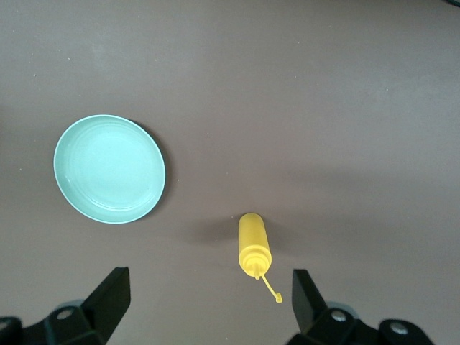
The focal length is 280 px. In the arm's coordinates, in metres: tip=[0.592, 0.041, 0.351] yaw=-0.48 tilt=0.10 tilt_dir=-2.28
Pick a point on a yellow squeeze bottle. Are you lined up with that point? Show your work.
Yellow squeeze bottle: at (254, 258)
Going straight down, the gripper lands at: (228, 165)
Offset right in the picture: about 0.040 m
Offset up in the picture: about -0.104 m
Picture right, in the arm's axes = (cos(yaw), sin(yaw)) = (cos(-0.48), sin(-0.48)) = (0.887, -0.462)
Picture up, in the arm's axes = (-sin(yaw), cos(yaw)) = (0.462, 0.887)
Move = offset right * picture right + offset up * picture up = 0.040 * (0.887, -0.462) + (-0.104) * (0.462, 0.887) = (-0.013, -0.111) m
New position = tip + move = (0.592, 0.041) + (-0.013, -0.111) = (0.579, -0.070) m
Distance to move = sqrt((-0.013)^2 + (-0.111)^2) = 0.112 m
Lined up (within 0.02 m)? 0.112 >= 0.02, so no
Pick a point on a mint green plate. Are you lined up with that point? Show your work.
Mint green plate: at (111, 174)
Going straight down, the gripper lands at: (228, 165)
Offset right in the picture: about -0.216 m
Offset up in the picture: about -0.012 m
Picture right, in the arm's axes = (cos(yaw), sin(yaw)) = (cos(-0.48), sin(-0.48)) = (0.887, -0.462)
Picture up, in the arm's axes = (-sin(yaw), cos(yaw)) = (0.462, 0.887)
Move = offset right * picture right + offset up * picture up = -0.216 * (0.887, -0.462) + (-0.012) * (0.462, 0.887) = (-0.197, 0.089) m
New position = tip + move = (0.592, 0.041) + (-0.197, 0.089) = (0.395, 0.130) m
Distance to move = sqrt((-0.197)^2 + 0.089^2) = 0.216 m
Lined up (within 0.02 m)? 0.216 >= 0.02, so no
